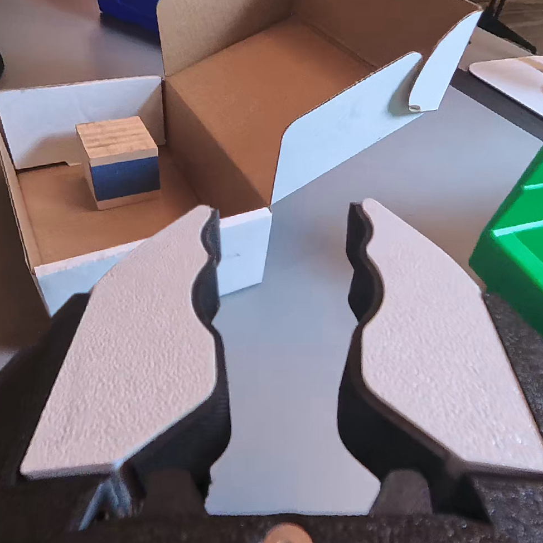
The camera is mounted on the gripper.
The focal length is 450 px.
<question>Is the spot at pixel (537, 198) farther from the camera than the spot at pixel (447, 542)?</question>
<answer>Yes</answer>
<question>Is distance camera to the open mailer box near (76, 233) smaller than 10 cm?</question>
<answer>No</answer>
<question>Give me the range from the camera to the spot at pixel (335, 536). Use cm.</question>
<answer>About 5.3 cm</answer>
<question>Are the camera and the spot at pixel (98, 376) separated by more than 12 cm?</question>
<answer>No</answer>
